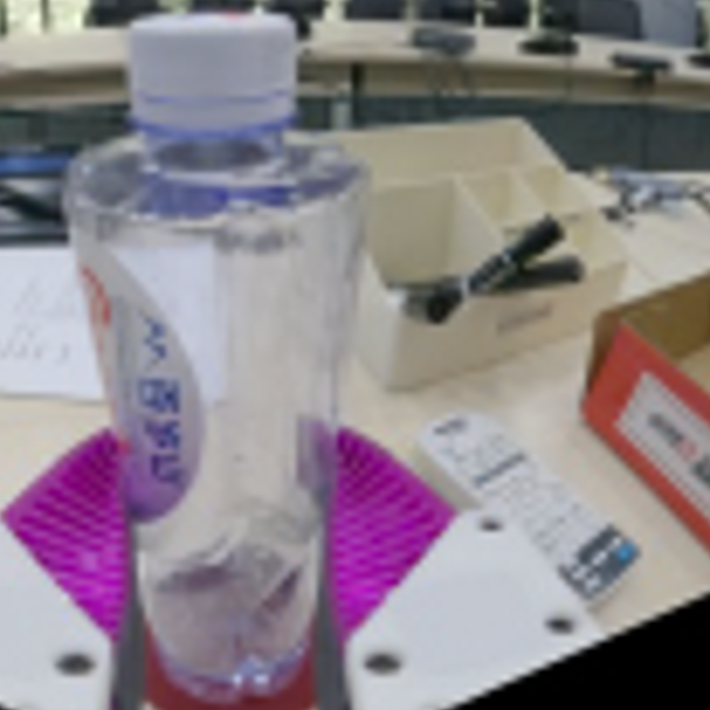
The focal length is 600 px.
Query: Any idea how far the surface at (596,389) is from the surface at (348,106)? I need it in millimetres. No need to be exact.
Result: 1768
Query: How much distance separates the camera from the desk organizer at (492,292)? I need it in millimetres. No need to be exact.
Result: 375
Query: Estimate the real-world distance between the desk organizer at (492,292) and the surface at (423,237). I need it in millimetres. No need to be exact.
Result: 103
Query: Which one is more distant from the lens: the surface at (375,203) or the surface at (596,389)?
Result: surface at (375,203)
